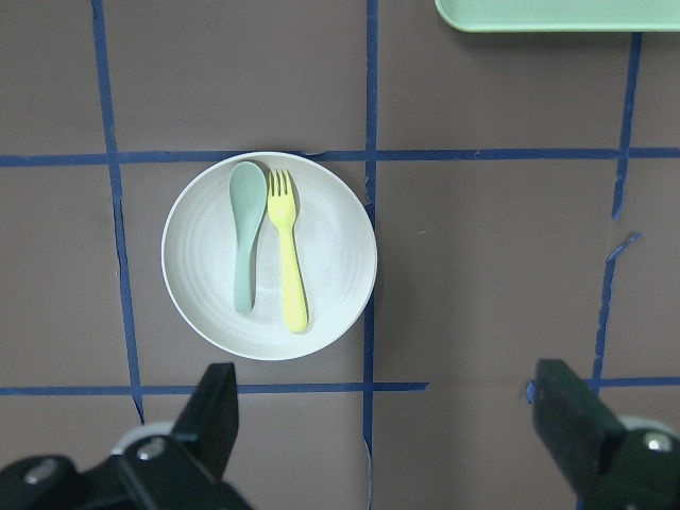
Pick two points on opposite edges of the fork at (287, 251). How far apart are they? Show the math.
Actual size ≈ 15.6 cm
Edges: (276, 170), (299, 331)
Size in the image = √((299 − 276)² + (331 − 170)²) = 163 px
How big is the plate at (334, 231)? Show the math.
Actual size ≈ 19.6 cm
Edges: (162, 256), (376, 256)
Size in the image = 376 − 162 = 214 px
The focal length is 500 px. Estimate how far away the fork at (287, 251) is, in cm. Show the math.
Depth = focal length × actual size / size in the image = 500 × 15.6 / 163 = 47.9 cm
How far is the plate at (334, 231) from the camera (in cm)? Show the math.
Depth = focal length × actual size / size in the image = 500 × 19.6 / 214 = 45.8 cm
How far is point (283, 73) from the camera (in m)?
0.445
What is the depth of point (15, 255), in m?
0.475
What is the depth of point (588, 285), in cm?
49.6
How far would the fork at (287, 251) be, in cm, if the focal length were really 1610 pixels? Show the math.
Depth = focal length × actual size / size in the image = 1610 × 15.6 / 163 = 154.1 cm
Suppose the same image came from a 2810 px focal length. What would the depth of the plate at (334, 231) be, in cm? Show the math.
Depth = focal length × actual size / size in the image = 2810 × 19.6 / 214 = 257.4 cm
